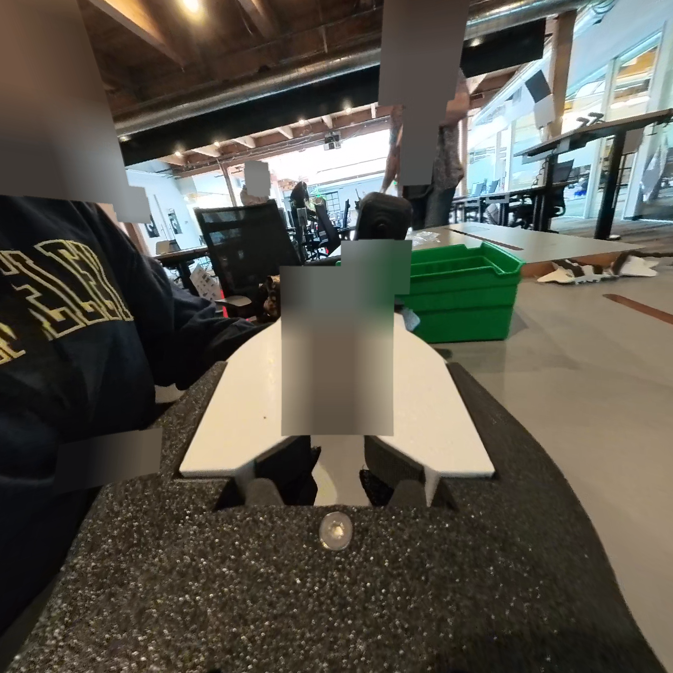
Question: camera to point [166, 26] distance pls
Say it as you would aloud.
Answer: three thousand three hundred seventy-two millimetres

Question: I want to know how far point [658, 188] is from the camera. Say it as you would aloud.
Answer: four thousand twenty-six millimetres

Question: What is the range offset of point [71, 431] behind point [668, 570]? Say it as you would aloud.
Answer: sixty-eight millimetres

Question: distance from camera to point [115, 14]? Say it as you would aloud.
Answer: two thousand seven hundred sixty millimetres

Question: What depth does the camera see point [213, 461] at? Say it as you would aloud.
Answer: sixty-three millimetres

